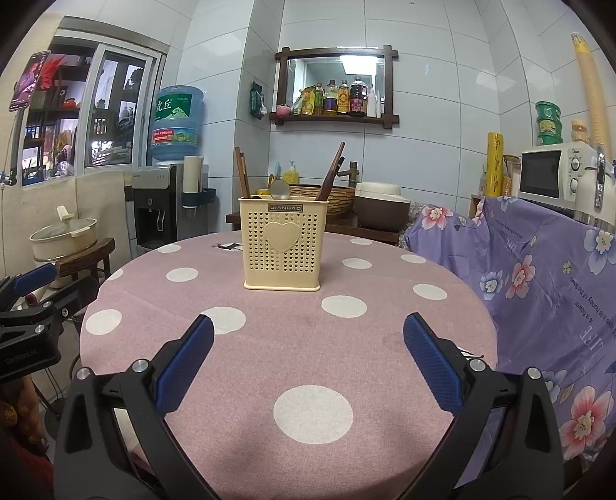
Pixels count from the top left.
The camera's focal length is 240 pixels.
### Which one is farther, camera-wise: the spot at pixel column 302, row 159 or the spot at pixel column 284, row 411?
The spot at pixel column 302, row 159 is more distant.

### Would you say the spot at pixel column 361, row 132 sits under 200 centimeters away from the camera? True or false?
true

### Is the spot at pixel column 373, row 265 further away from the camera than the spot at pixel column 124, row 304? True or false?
true

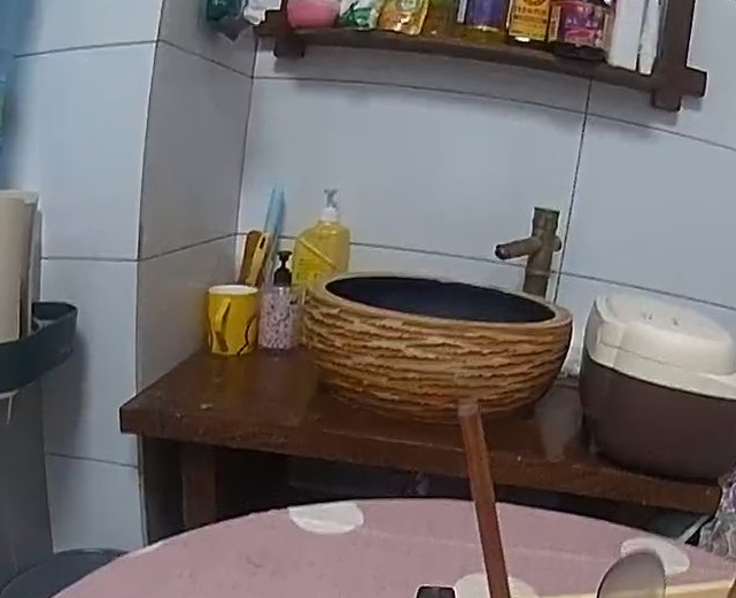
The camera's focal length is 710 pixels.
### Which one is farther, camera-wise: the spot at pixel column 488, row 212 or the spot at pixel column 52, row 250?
The spot at pixel column 488, row 212 is more distant.

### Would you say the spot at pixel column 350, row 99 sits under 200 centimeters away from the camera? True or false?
true

